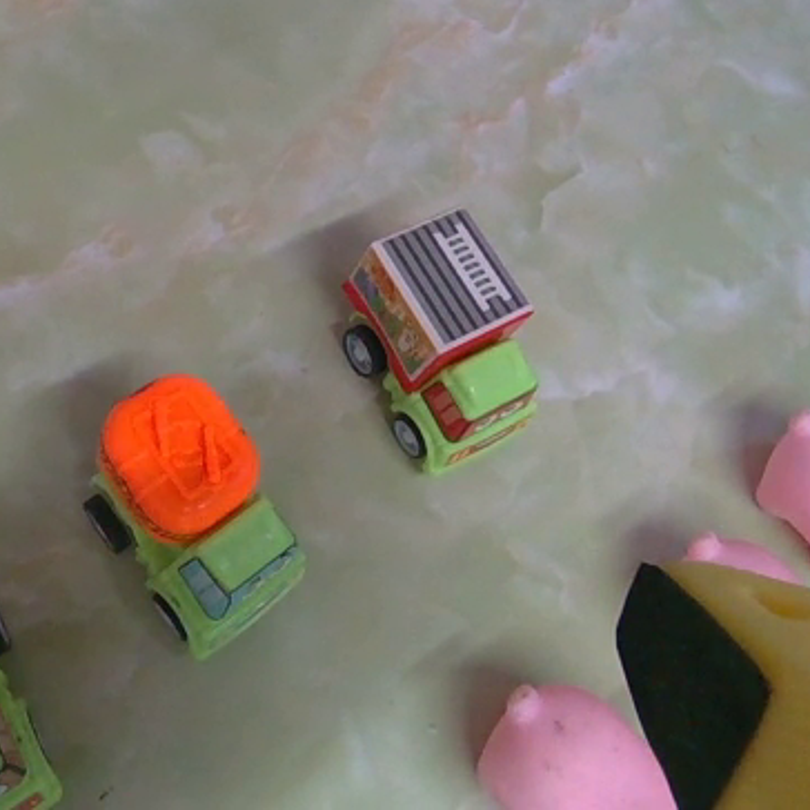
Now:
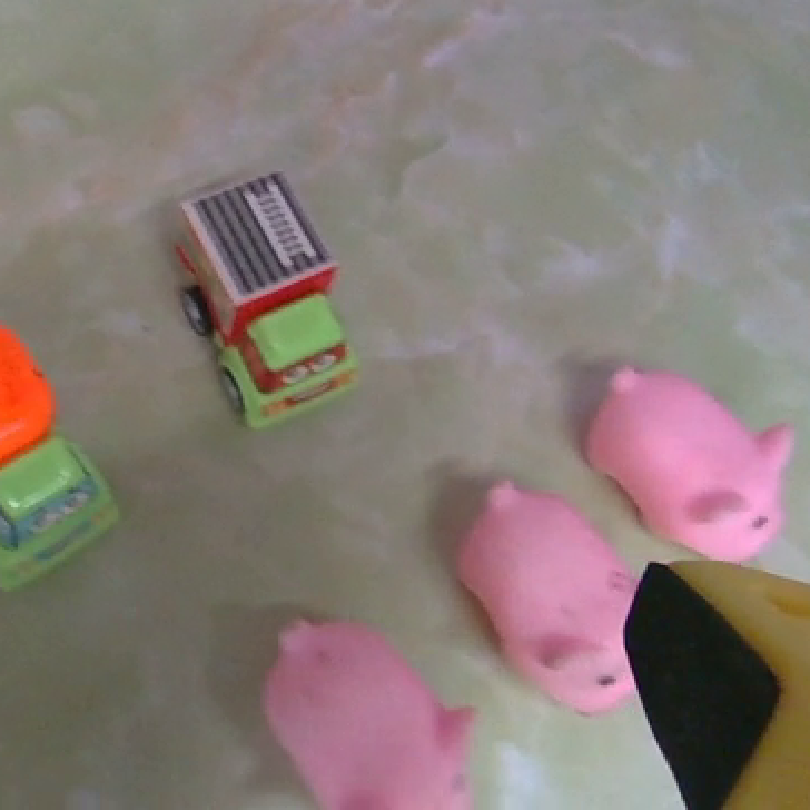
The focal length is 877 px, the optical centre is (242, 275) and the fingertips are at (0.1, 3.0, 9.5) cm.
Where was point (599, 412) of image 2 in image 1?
[773, 455]
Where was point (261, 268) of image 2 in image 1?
[459, 312]
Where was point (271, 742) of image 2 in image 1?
out of view
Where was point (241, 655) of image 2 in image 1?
[441, 719]
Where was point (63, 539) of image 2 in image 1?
[260, 603]
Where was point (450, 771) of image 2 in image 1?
out of view
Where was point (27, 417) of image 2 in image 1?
[239, 478]
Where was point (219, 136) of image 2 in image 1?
[355, 164]
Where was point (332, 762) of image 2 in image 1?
out of view
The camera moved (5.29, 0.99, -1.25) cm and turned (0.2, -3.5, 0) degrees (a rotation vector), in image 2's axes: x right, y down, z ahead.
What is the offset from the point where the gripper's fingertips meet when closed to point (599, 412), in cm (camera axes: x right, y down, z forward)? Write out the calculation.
In image 1: (773, 455)
Lens distortion: small
With the camera's turn undone = (773, 455) rotated by (-0.2, 3.5, 0) degrees = (850, 466)
Parallax in x = 850 - 599 = 251 px
Pixels from centre = 850 - 242 = 608 px
Depth = (focal length · move right - pixels from centre · move ahead) / parallax = (877 · 5.29 - 608 · (-1.25)) / 251 = (4639.33 - (-760)) / 251 = 5399.33 / 251 = 21.5 cm
Right of the camera = (x - centre x) · depth / focal length = (599 - 242) · 21.5 / 877 = 8.8 cm
Down from the camera = (y - centre y) · depth / focal length = (412 - 275) · 21.5 / 877 = 3.4 cm
Offset = (right, down, depth) - fingertips = (8.8, 3.4, 21.5) - (0.1, 3.0, 9.5) = (8.7, 0.4, 12.0) cm
Would the fingertips close on that exact spot? no
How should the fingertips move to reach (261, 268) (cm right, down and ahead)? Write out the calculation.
In image 1: (459, 312)
Lens distortion: small
With the camera's turn undone = (459, 312) rotated by (-0.2, 3.5, 0) degrees = (517, 316)
Parallax in x = 517 - 261 = 256 px
Pixels from centre = 517 - 242 = 275 px
Depth = (focal length · move right - pixels from centre · move ahead) / parallax = (877 · 5.29 - 275 · (-1.25)) / 256 = (4639.33 - (-343.75)) / 256 = 4983.08 / 256 = 19.5 cm
Right of the camera = (x - centre x) · depth / focal length = (261 - 242) · 19.5 / 877 = 0.4 cm
Down from the camera = (y - centre y) · depth / focal length = (268 - 275) · 19.5 / 877 = -0.2 cm
Offset = (right, down, depth) - fingertips = (0.4, -0.2, 19.5) - (0.1, 3.0, 9.5) = (0.3, -3.2, 10.0) cm
Would the fingertips close on that exact spot? no
